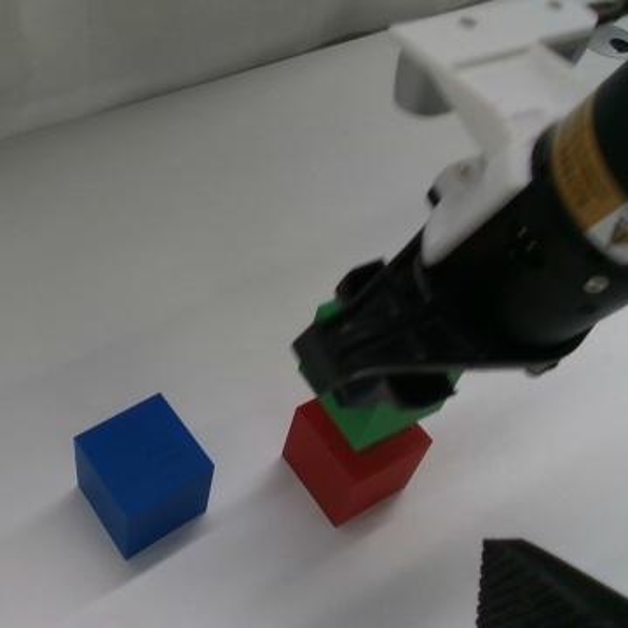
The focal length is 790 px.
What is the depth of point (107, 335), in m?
0.470
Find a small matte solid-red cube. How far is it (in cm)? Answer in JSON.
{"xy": [348, 478], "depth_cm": 36.7}
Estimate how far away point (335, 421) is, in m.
0.367
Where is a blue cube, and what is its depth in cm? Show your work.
Pixel: (143, 463)
Opposite edges: (111, 419), (177, 526)
Apparent size = √((177 − 111)² + (526 − 419)²) = 126 px
True size ≈ 6.4 cm
Distance from the camera = focal length × true size / apparent size = 790 × 6.4 / 126 = 40.1 cm
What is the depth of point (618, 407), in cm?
45.0
